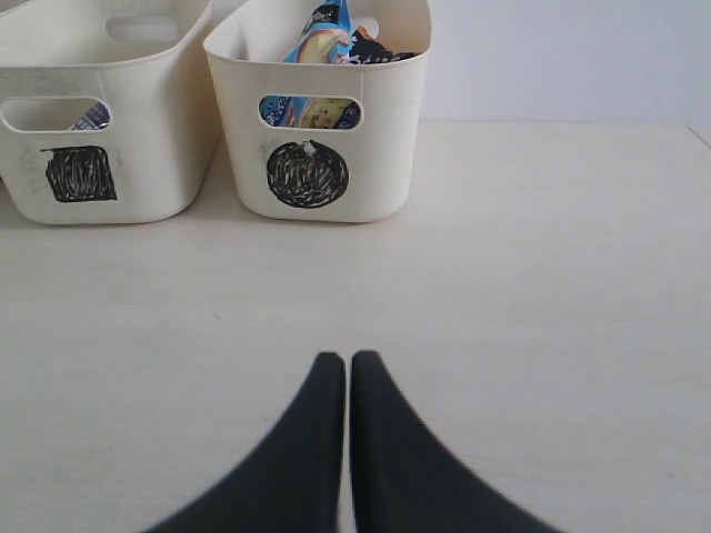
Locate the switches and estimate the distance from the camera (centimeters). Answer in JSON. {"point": null, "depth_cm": null}
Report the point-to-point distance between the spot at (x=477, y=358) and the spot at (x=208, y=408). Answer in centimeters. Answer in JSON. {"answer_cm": 16.7}
